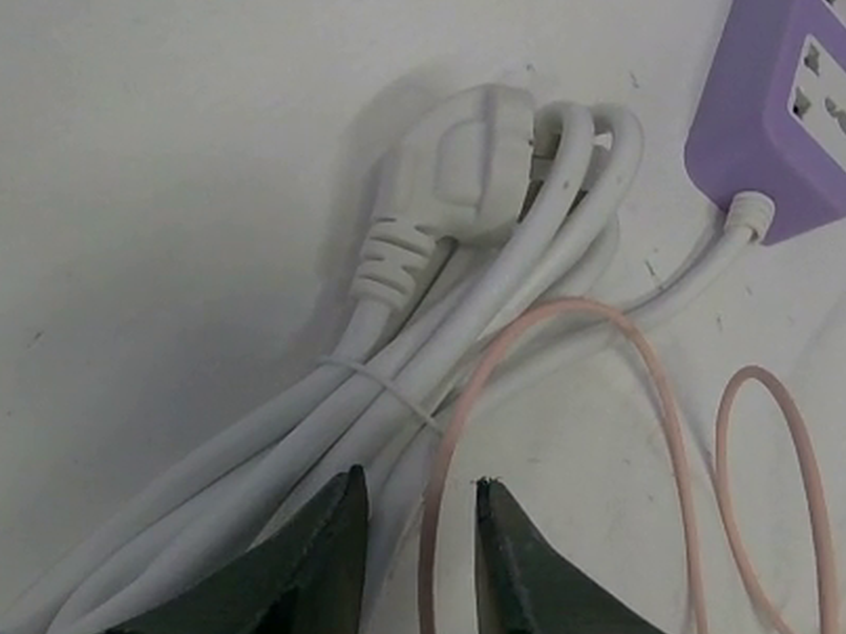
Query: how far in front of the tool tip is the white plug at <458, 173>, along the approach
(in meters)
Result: around 0.063 meters
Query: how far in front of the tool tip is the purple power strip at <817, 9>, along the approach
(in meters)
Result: around 0.174 meters
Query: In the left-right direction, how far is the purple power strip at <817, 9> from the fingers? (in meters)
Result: 0.117 meters right
